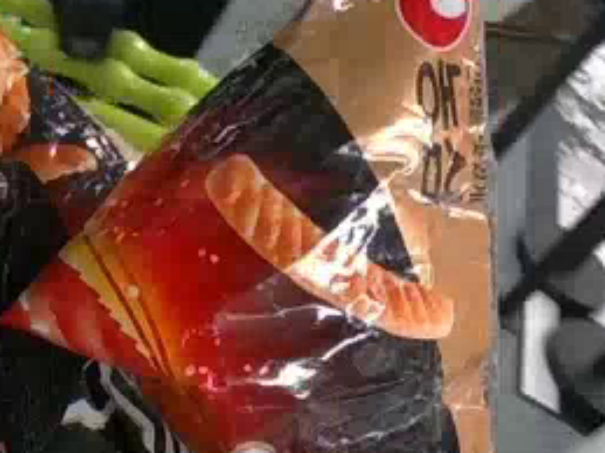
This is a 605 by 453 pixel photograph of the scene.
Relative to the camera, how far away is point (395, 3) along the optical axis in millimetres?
156

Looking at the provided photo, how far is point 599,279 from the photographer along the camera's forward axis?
96.38 inches

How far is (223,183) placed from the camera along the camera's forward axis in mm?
154

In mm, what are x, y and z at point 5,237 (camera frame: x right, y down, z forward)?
(-49, 2, 159)

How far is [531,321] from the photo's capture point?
2.240m

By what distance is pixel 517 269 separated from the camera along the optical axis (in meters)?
2.375

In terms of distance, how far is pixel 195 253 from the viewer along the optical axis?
150 mm

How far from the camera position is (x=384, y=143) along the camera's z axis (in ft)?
0.508

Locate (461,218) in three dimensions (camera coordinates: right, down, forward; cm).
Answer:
(2.7, -0.1, 15.6)

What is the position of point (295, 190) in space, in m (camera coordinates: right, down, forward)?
(-0.001, -0.006, 0.153)

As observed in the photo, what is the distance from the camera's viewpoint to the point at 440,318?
15.5 cm

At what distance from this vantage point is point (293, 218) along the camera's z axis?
15.2cm
